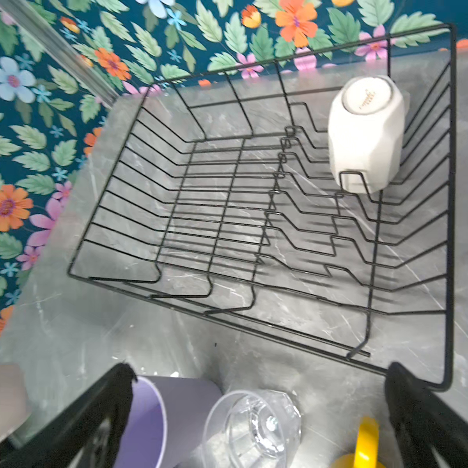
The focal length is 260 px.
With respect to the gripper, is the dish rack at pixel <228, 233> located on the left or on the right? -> Left
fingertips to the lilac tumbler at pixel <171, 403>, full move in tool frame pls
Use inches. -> Left by 3.0 in, down by 6.4 in, forward by 3.5 in
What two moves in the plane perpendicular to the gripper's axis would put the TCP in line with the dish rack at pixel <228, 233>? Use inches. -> Left by 1.5 in, down by 4.6 in
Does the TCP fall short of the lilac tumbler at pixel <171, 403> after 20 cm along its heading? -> No
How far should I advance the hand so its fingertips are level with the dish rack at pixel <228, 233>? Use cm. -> Approx. 31.9 cm
